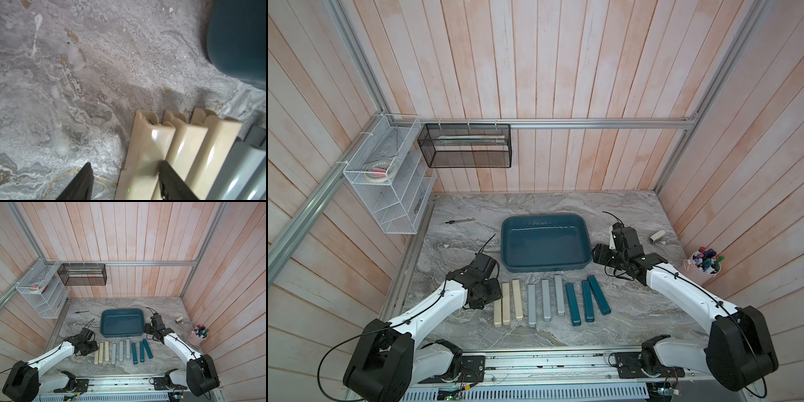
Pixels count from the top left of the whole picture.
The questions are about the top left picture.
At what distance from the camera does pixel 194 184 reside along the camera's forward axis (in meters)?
0.122

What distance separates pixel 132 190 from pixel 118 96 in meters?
0.078

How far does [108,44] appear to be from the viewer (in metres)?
0.095

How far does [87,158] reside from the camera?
114mm

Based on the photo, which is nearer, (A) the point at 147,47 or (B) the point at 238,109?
(A) the point at 147,47

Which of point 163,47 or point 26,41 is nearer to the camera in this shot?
point 26,41

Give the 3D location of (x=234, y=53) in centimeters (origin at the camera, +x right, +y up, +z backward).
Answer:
(7.8, 3.4, -9.2)

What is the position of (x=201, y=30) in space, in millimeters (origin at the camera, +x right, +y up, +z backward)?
(67, 64, -115)

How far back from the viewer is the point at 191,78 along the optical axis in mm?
125

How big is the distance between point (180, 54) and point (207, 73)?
0.132 feet

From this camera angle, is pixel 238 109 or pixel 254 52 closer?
pixel 254 52

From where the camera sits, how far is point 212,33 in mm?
102

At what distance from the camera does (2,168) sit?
9.4 cm

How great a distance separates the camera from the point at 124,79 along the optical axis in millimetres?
106

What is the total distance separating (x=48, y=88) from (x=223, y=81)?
182mm

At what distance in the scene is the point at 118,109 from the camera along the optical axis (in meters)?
0.111

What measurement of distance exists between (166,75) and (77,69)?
0.084m
